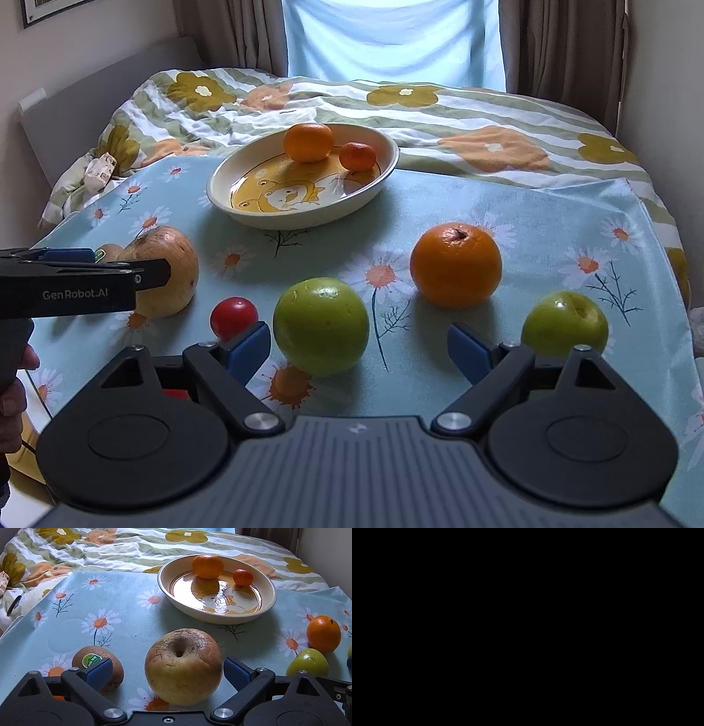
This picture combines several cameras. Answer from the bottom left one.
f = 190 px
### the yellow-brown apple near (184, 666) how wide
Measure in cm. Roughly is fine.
7 cm

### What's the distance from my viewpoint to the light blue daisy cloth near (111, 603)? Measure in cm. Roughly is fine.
30 cm

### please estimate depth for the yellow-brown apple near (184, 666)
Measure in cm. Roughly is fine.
14 cm

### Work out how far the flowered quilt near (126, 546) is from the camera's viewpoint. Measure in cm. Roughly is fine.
97 cm

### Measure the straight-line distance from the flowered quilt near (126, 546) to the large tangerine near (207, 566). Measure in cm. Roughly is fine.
78 cm

